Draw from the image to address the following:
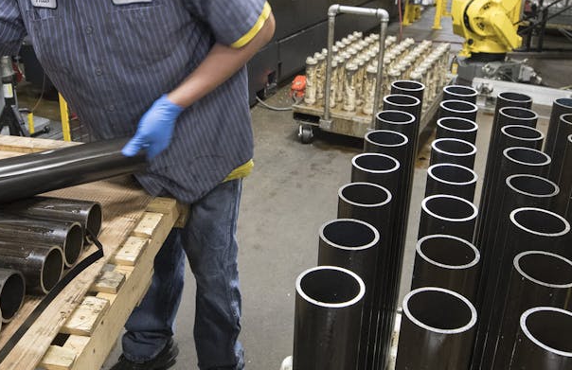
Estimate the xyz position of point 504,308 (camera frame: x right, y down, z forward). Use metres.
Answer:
(0.37, 0.20, 1.02)

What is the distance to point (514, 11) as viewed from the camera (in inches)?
185

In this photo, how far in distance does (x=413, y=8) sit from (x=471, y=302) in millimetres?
7260

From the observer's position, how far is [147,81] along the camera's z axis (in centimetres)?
144

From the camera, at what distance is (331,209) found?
333cm

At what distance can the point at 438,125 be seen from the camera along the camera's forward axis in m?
1.68

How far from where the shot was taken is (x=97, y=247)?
128 cm

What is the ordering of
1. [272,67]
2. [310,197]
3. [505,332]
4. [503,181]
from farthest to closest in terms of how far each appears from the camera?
[272,67] → [310,197] → [503,181] → [505,332]

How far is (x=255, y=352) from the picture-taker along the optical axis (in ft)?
7.80

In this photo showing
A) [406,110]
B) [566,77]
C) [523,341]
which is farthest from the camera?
[566,77]

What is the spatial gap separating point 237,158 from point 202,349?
0.71 metres

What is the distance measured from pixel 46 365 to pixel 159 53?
75 centimetres

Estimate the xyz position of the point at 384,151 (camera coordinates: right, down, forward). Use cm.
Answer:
(24, -9, 143)

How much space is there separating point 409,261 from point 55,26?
209 cm

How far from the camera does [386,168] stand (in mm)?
1350

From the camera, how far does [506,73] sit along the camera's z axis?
4933 mm

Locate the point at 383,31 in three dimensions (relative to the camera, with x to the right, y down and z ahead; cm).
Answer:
(57, -91, 335)

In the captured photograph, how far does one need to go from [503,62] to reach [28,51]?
3.97m

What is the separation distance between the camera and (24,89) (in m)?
4.54

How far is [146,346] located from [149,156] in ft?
3.09

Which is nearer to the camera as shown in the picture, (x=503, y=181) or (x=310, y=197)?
(x=503, y=181)

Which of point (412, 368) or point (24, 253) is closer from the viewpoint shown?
point (412, 368)

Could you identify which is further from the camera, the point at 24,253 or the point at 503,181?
the point at 503,181
